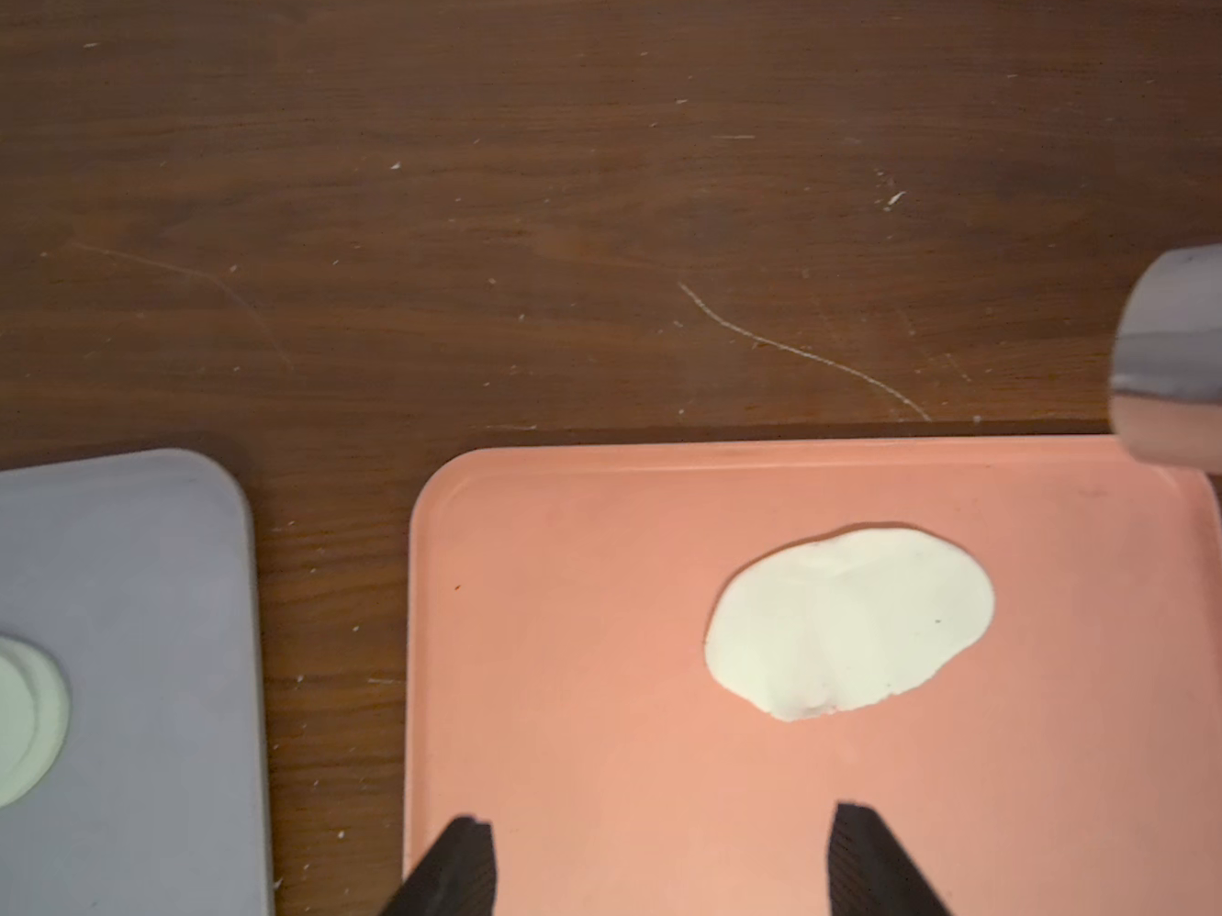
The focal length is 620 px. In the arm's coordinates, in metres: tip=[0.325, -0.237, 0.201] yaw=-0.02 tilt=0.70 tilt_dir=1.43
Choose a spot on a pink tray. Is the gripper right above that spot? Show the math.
Pink tray: at (1067, 782)
Spot straight below the gripper: (587, 667)
Error right in the image ≈ 0.217 m
Error up in the image ≈ -0.049 m
Image right, in the arm's axes = (cos(yaw), sin(yaw)) = (cos(-0.02), sin(-0.02)) = (1.000, -0.020)
Image up, in the arm's axes = (-sin(yaw), cos(yaw)) = (0.020, 1.000)
Move = error right × image right + error up × image up = 0.217 × (1.000, -0.020) + (-0.049) × (0.020, 1.000) = (0.216, -0.053) m
New position = tip + move = (0.325, -0.237) + (0.216, -0.053) = (0.541, -0.290) m
Distance to move = √(0.216² + (-0.053)²) = 0.222 m
Lined up (within 0.02 m)? 0.222 ≥ 0.02, so no
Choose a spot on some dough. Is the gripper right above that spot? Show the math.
Dough: at (841, 621)
Spot straight below the gripper: (587, 667)
Error right in the image ≈ 0.116 m
Error up in the image ≈ 0.017 m
Image right, in the arm's axes = (cos(yaw), sin(yaw)) = (cos(-0.02), sin(-0.02)) = (1.000, -0.020)
Image up, in the arm's axes = (-sin(yaw), cos(yaw)) = (0.020, 1.000)
Move = error right × image right + error up × image up = 0.116 × (1.000, -0.020) + 0.017 × (0.020, 1.000) = (0.116, 0.015) m
New position = tip + move = (0.325, -0.237) + (0.116, 0.015) = (0.441, -0.222) m
Distance to move = √(0.116² + 0.015²) = 0.117 m
Lined up (within 0.02 m)? 0.117 ≥ 0.02, so no
